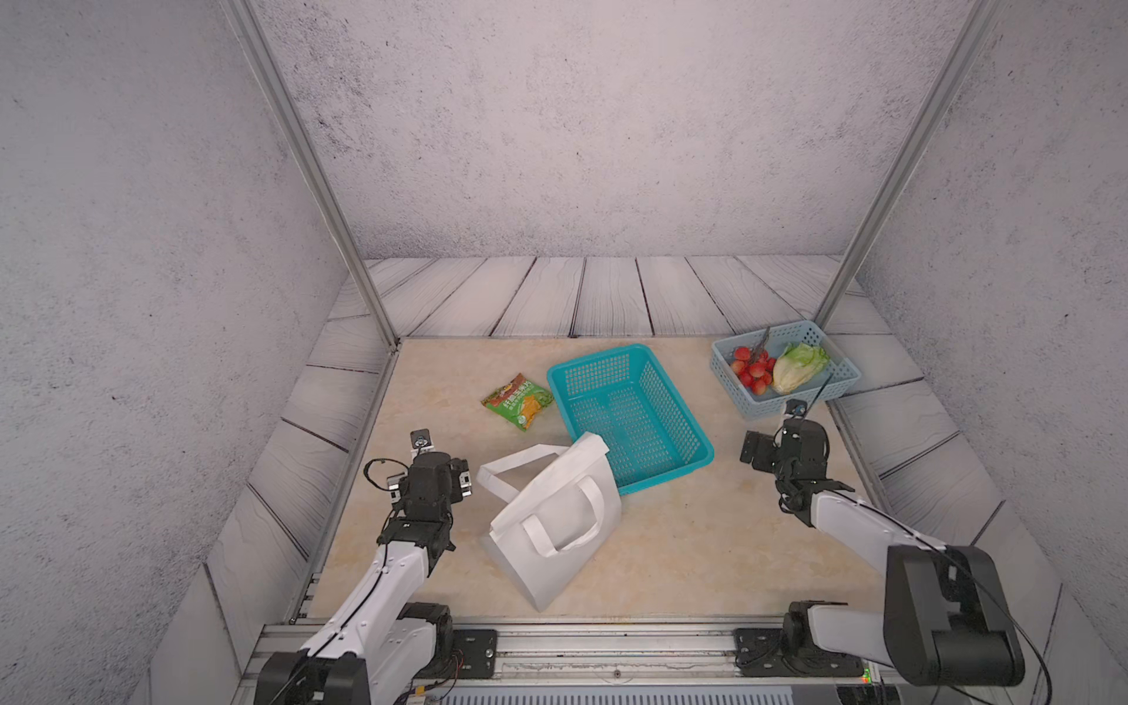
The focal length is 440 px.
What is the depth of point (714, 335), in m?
1.27
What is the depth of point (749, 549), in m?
0.87
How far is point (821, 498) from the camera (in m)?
0.62
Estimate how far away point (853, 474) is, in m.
0.98
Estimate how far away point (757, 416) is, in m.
1.04
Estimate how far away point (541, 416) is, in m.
1.07
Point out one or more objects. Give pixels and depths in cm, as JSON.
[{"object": "white insulated delivery bag", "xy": [572, 501], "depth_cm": 71.3}, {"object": "red cherry tomatoes bunch", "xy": [755, 370], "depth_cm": 109.4}, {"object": "green corn chips packet", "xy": [520, 402], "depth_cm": 104.7}, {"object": "green lettuce head", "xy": [799, 363], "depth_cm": 108.7}, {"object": "teal plastic basket", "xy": [621, 398], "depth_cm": 111.0}]
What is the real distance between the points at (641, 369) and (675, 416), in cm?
16.0
